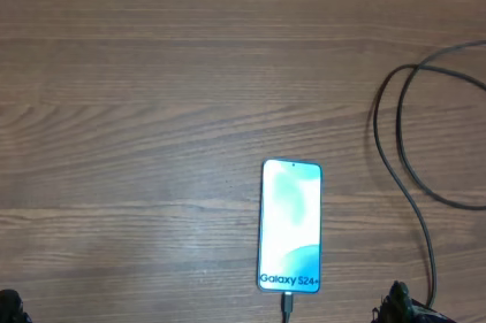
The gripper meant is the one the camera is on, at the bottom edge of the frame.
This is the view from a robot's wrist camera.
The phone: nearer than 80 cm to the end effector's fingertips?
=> Yes
